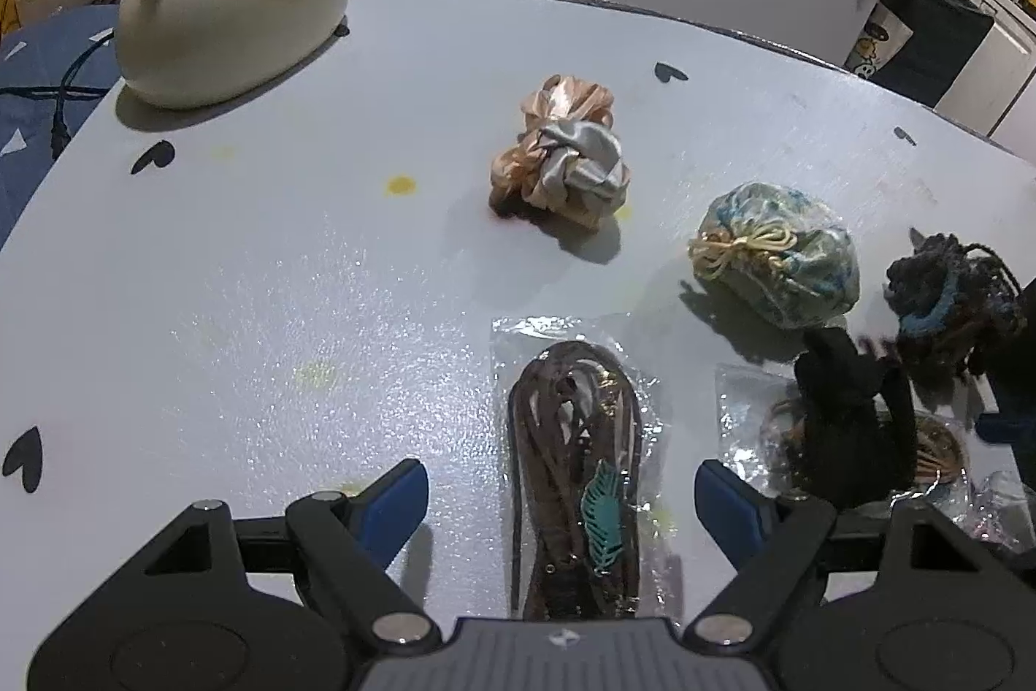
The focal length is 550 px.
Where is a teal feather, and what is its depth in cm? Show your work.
Pixel: (603, 518)
Endpoints: (595, 467), (607, 570)
Size in the image = sqrt((607 - 595)^2 + (570 - 467)^2) = 104 px
Physical size ≈ 3.4 cm
Distance from the camera = focal length * physical size / size in the image = 550 * 3.4 / 104 = 18.0 cm
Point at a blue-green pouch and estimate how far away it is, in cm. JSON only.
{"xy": [778, 256], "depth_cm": 21.6}
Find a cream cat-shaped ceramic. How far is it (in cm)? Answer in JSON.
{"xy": [228, 7], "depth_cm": 22.1}
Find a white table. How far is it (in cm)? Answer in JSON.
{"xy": [272, 285], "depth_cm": 21.3}
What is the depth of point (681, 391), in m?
0.226
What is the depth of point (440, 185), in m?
0.262
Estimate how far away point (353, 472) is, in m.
0.181
